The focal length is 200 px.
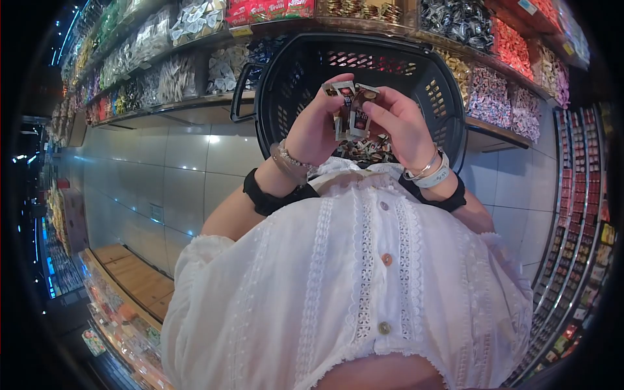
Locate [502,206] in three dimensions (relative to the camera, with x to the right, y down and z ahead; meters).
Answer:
(1.733, 0.224, 1.268)

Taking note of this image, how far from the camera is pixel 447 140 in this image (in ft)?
1.40

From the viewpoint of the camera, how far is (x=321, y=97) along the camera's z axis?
0.629ft

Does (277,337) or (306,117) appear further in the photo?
(306,117)

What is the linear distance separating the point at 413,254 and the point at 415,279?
0.02m

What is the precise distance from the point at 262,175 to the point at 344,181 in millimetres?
117

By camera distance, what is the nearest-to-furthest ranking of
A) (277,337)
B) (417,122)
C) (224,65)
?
(277,337) < (417,122) < (224,65)

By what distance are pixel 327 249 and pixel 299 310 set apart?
0.187 ft

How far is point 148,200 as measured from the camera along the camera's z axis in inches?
68.83

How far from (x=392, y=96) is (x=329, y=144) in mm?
100

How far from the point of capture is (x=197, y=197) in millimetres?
1556

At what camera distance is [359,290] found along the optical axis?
0.458ft

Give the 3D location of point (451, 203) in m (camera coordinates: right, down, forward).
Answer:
(0.176, 0.028, 0.221)

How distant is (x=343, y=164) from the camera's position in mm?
395

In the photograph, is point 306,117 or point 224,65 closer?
point 306,117

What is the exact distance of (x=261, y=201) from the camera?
0.821ft

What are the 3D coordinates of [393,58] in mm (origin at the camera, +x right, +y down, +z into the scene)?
(209, -344, 451)

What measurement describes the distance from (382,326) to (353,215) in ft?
0.34

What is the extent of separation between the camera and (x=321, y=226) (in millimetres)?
173

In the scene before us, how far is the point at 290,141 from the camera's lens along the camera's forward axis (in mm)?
217

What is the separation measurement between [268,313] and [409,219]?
0.15m

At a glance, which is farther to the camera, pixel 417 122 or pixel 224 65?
pixel 224 65

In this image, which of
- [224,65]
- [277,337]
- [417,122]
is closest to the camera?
[277,337]
